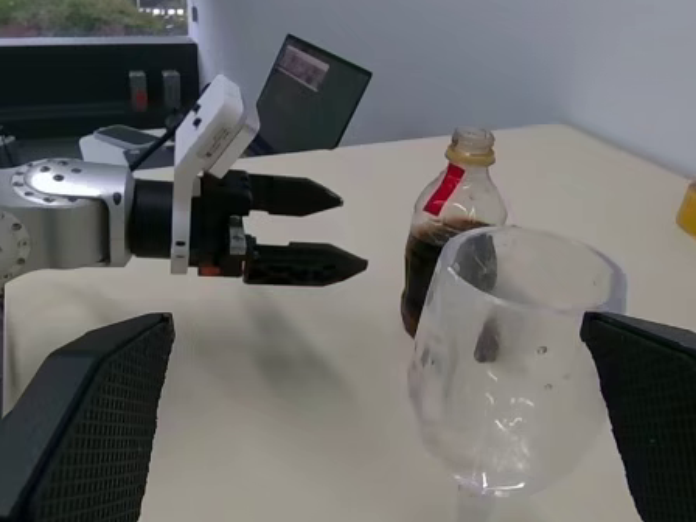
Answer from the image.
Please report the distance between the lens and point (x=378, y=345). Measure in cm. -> 42.5 cm
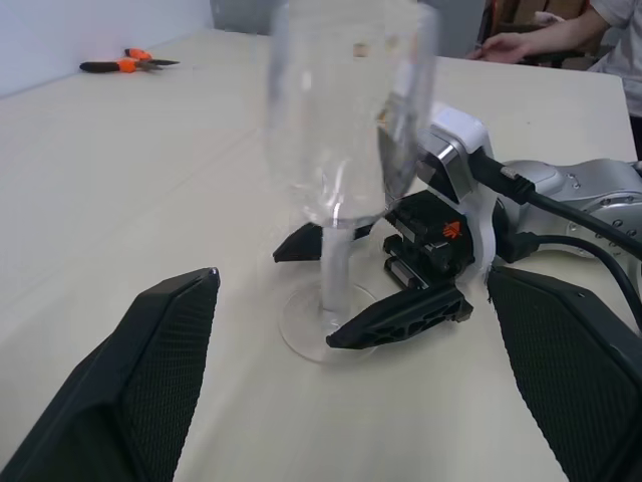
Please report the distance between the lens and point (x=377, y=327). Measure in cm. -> 21.7 cm
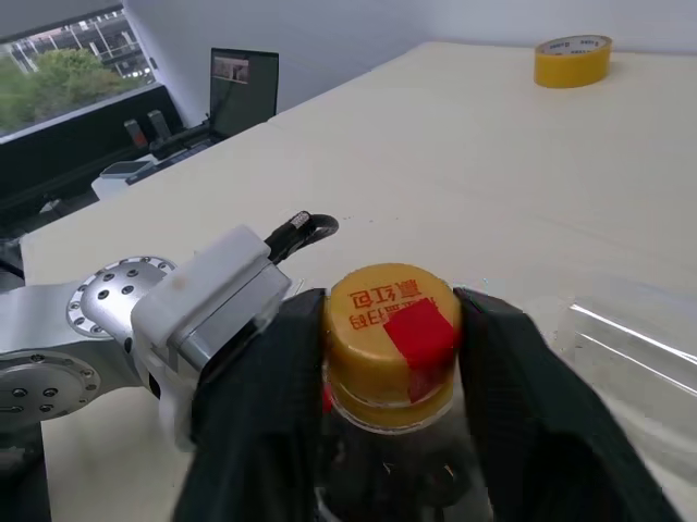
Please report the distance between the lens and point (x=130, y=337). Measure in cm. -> 19.6 cm
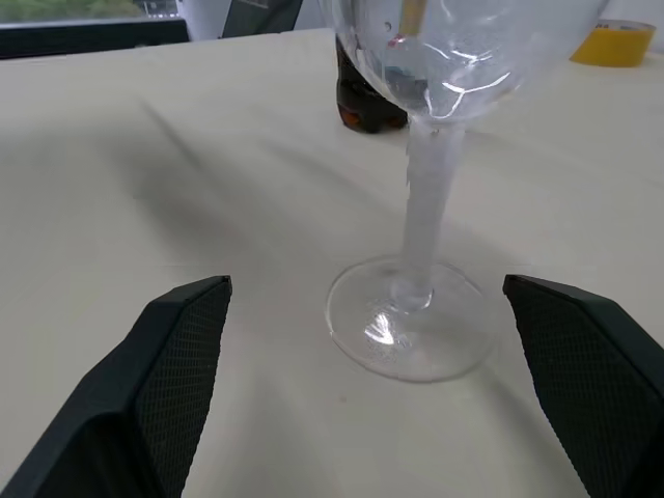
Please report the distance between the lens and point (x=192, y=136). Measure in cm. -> 30.8 cm
